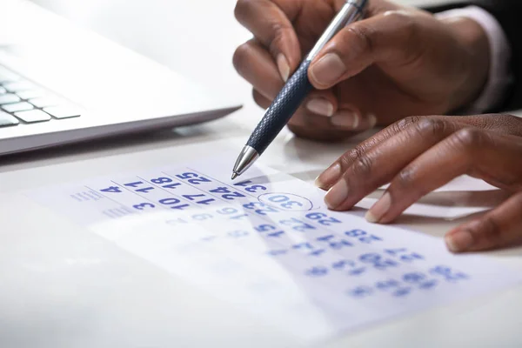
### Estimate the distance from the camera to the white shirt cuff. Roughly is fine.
79 cm

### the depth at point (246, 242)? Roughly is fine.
49 cm

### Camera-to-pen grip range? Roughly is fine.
60 cm

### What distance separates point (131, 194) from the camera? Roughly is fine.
54 cm

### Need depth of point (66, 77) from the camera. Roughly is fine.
67 cm

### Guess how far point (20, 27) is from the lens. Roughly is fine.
77 cm

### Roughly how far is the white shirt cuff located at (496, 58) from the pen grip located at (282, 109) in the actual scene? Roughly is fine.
25 cm

